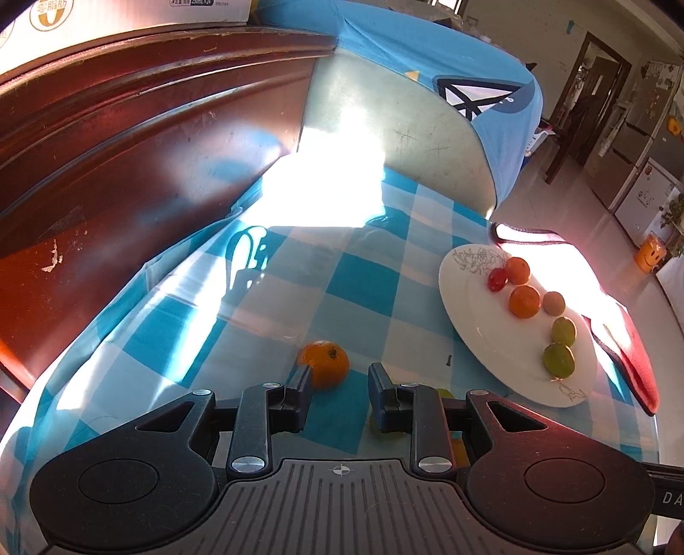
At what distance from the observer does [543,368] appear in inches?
9.52

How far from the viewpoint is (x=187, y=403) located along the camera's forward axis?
8.6 cm

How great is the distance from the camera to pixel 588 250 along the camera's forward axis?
4.430 ft

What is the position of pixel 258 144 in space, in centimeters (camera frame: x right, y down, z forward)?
(-9.2, -16.4, 31.2)

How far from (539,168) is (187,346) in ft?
8.95

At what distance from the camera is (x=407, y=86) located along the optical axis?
34.3 centimetres

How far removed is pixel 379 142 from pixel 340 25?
0.594 ft

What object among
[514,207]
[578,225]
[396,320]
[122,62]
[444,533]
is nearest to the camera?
[444,533]

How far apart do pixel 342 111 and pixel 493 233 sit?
269mm

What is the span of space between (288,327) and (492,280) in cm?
20.6

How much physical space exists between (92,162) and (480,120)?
16.20 inches

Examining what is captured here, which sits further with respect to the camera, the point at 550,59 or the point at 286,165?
the point at 550,59

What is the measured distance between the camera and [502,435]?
0.217ft

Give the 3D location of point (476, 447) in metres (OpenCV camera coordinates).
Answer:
(0.037, 0.042, 0.076)

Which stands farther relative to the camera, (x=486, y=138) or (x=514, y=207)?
(x=514, y=207)

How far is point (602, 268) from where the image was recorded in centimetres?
128.2

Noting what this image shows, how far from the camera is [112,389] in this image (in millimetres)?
157

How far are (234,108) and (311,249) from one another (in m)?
0.15

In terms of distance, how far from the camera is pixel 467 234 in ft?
1.26

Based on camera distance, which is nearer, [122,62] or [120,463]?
[120,463]

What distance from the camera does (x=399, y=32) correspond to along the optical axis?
0.29 metres

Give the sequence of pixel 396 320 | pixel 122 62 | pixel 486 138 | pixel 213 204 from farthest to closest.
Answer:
pixel 486 138 > pixel 213 204 > pixel 396 320 > pixel 122 62

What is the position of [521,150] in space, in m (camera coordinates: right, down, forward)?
(0.245, -0.198, 0.355)
